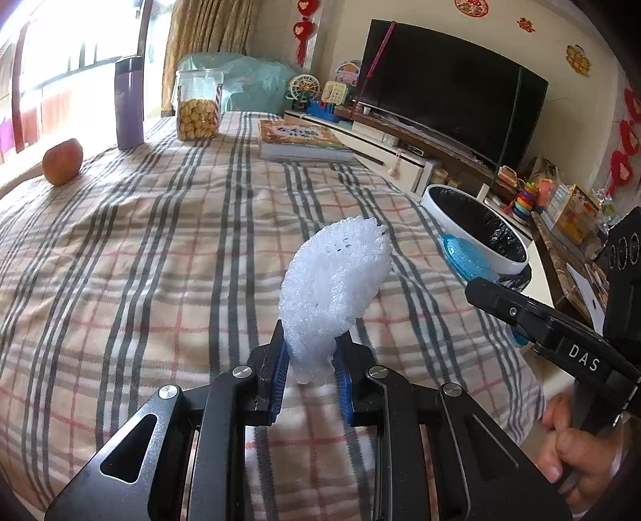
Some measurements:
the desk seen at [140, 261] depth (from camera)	0.179 meters
